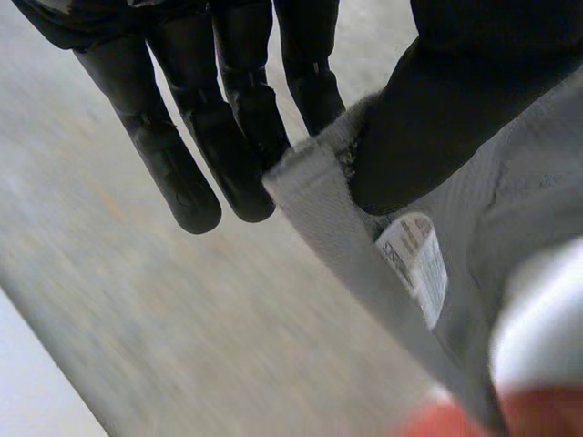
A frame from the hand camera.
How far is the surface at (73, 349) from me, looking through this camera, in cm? 57.6 centimetres
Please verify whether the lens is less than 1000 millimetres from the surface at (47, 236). yes
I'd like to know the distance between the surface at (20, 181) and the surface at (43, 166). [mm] 47 millimetres
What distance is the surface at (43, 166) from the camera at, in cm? 63.0 centimetres
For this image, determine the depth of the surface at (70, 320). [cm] 58.4 centimetres
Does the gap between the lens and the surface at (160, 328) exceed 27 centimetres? yes
